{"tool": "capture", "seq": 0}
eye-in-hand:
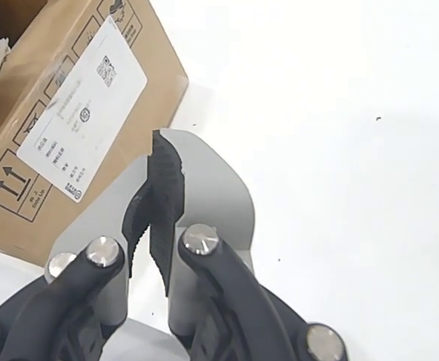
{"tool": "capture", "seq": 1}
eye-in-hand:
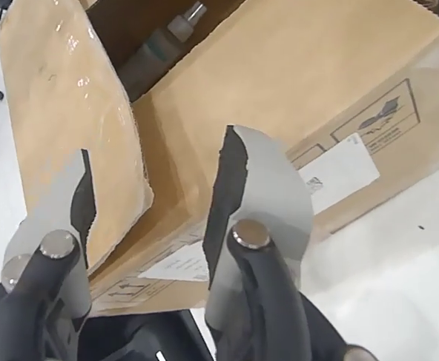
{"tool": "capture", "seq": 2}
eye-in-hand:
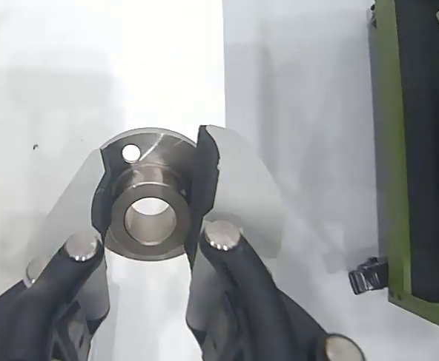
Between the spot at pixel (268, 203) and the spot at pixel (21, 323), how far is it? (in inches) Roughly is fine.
Approximately 3 inches.
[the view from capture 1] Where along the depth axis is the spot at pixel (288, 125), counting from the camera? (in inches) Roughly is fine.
Approximately 6 inches.
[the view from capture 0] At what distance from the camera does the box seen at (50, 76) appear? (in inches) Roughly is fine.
Approximately 8 inches.
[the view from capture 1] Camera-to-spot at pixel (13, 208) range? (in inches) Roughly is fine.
Approximately 63 inches.
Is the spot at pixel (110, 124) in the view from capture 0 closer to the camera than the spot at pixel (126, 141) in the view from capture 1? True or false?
False.
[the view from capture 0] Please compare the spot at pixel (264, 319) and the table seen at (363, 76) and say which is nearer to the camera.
The spot at pixel (264, 319).
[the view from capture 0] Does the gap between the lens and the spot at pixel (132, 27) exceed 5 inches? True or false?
True.
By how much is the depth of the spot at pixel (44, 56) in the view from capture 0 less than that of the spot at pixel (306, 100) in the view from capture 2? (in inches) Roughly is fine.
26 inches.
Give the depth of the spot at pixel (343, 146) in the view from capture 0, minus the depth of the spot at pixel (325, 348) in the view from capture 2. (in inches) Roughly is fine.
9 inches.
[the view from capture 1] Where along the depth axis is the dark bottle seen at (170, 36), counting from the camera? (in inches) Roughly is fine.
Approximately 14 inches.
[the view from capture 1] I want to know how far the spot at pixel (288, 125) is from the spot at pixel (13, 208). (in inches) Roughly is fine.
Approximately 70 inches.
